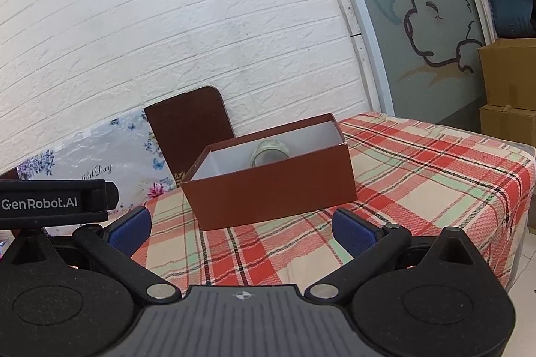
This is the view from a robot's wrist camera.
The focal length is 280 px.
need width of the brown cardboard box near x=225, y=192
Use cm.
27.7
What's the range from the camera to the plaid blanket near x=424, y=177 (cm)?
38.0
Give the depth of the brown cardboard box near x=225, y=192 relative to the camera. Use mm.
450
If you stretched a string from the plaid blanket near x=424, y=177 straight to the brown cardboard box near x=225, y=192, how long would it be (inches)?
12.9
